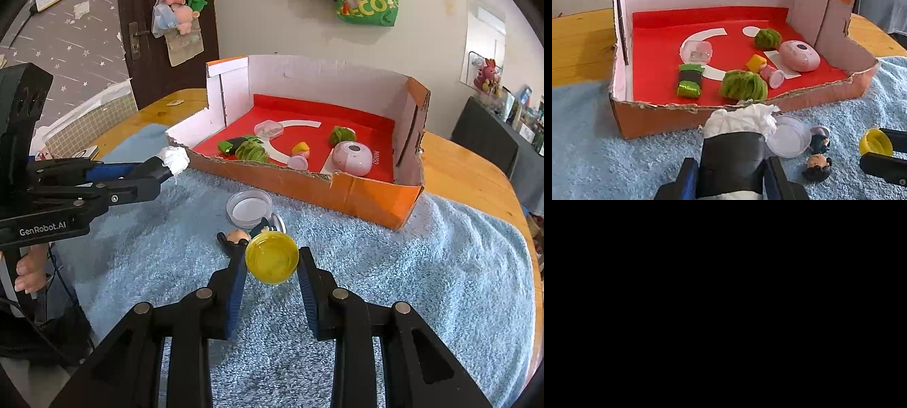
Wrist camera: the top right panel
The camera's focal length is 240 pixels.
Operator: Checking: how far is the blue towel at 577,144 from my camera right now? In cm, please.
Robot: 17.9 cm or so.
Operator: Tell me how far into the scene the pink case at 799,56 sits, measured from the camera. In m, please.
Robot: Its depth is about 0.276 m.
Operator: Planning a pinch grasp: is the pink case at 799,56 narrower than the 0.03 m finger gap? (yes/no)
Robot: no
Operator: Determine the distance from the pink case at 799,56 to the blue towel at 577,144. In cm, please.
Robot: Just about 26.1 cm.
